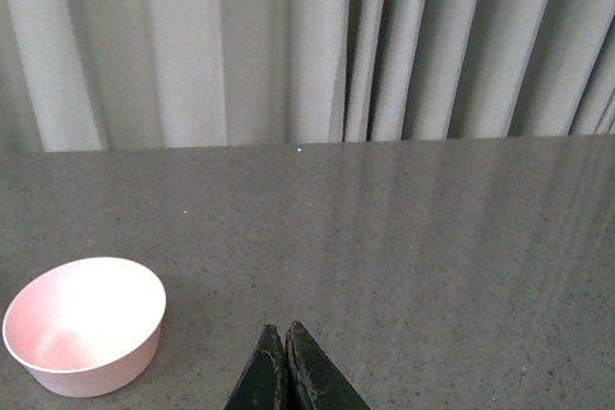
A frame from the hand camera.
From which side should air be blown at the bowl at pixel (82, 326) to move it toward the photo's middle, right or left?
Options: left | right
left
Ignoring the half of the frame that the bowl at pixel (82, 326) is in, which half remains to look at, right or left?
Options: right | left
right
